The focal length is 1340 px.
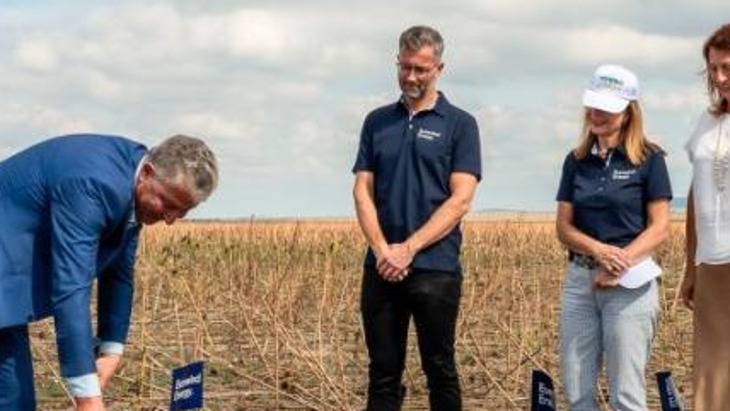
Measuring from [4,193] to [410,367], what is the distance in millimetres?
5603

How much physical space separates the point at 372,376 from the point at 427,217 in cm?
68

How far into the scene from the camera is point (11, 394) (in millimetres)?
4199

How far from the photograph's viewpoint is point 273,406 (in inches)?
315

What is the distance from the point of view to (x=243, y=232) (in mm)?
18638

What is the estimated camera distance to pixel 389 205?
509 cm

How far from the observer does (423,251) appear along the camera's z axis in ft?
16.5

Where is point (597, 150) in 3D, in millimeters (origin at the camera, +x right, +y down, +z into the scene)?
(840, -197, 4784)

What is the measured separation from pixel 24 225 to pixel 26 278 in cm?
15

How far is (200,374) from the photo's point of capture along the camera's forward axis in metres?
5.78

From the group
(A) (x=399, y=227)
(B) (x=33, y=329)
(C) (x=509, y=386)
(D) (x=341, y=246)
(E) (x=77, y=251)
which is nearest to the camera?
(E) (x=77, y=251)

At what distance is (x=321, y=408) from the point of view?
23.3 ft

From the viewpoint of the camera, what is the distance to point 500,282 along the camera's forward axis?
39.8ft

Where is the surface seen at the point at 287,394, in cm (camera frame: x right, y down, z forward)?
(-43, 107, 777)

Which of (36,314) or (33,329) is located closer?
(36,314)

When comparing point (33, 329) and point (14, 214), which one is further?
point (33, 329)

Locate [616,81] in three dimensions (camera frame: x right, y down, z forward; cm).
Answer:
(89, -44, 466)

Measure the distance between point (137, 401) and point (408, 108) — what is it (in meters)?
3.11

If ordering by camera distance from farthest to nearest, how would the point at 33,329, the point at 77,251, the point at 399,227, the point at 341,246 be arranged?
the point at 341,246 > the point at 33,329 > the point at 399,227 > the point at 77,251

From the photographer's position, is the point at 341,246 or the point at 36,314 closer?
the point at 36,314

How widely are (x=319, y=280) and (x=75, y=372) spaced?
9.02 meters

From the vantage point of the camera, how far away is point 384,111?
17.1ft

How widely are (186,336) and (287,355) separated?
209cm
